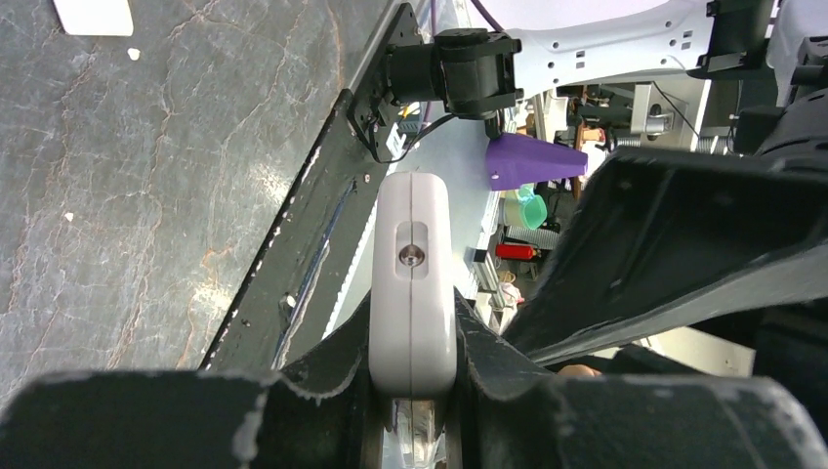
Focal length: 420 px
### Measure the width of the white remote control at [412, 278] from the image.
around 16 millimetres

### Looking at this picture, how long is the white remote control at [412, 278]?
around 48 millimetres

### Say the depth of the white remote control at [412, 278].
around 81 millimetres

